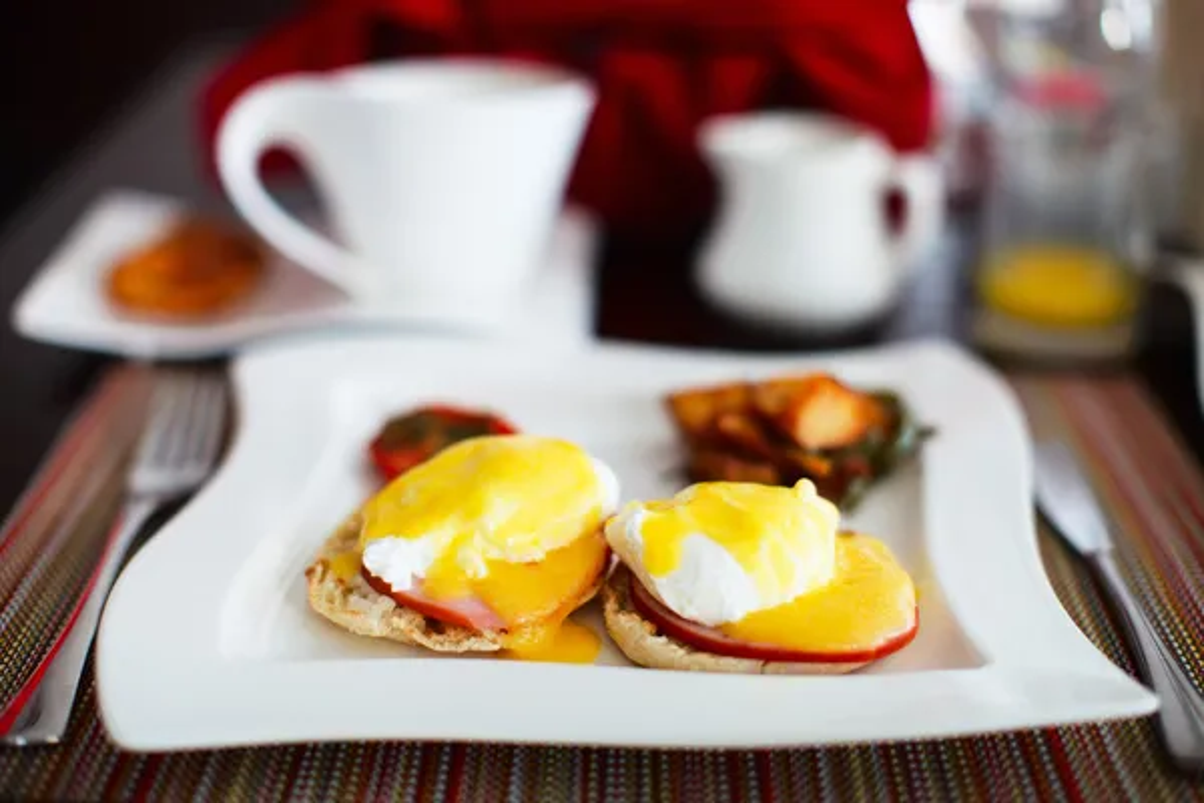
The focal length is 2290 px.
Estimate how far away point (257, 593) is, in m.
0.678
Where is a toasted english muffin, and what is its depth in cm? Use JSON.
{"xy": [386, 609], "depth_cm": 65.1}
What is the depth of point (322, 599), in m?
0.664
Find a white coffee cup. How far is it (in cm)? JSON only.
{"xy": [414, 175], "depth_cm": 85.6}
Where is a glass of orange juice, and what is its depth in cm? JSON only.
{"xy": [1064, 215], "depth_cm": 90.6}
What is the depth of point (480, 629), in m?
0.642
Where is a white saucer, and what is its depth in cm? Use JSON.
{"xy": [273, 304], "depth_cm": 90.9}
